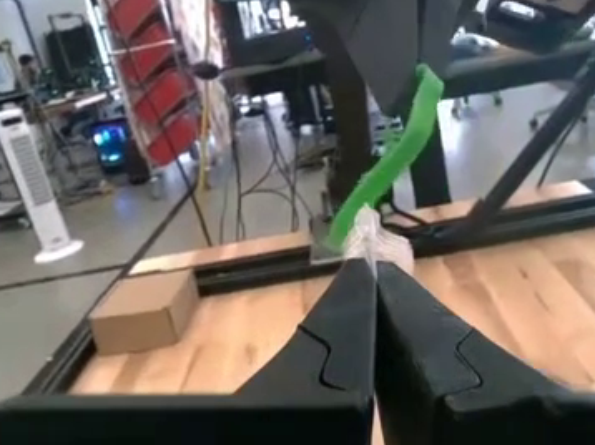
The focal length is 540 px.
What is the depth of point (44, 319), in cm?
251.1
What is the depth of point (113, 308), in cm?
66.8
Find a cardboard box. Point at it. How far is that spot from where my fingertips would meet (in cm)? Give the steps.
Where the fingertips would meet: at (375, 288), depth ~ 11.0 cm
Cardboard box: at (142, 316), depth ~ 64.7 cm
Ahead = object depth - fingertip depth = 64.7 - 11.0 = 53.7 cm
Right of the fingertips ~ -23.0 cm
Down from the fingertips ~ 12.8 cm
Total distance = sqrt(ahead**2 + right**2 + down**2) = sqrt(53.7**2 + (-23.0)**2 + 12.8**2) = 59.8 cm
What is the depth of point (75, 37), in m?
4.46
